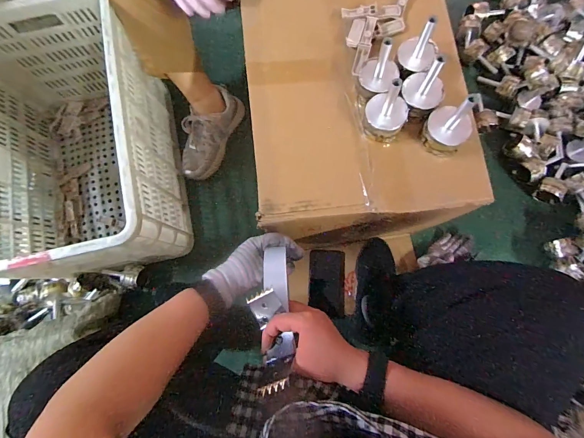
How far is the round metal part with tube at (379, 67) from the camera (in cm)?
44.8
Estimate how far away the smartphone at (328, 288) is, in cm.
78.7
